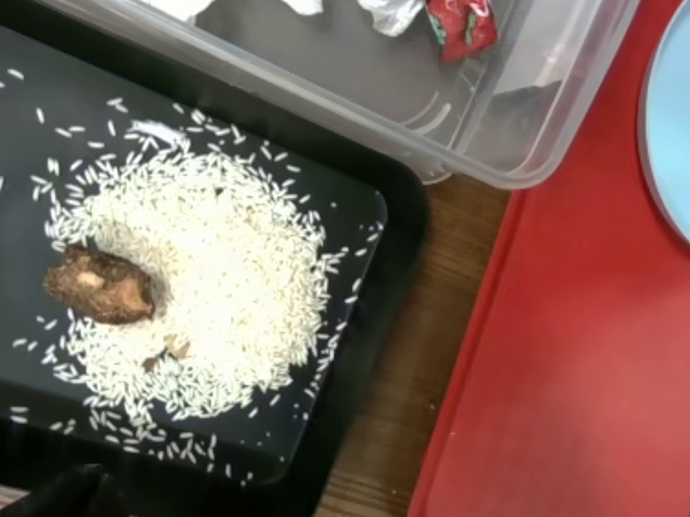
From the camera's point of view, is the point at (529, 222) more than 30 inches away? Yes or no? No
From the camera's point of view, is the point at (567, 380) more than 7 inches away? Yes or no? Yes
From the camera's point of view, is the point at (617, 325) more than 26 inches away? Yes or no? No
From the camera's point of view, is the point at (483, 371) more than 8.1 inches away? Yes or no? Yes
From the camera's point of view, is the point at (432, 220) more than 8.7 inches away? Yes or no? Yes
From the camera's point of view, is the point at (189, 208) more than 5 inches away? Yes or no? Yes
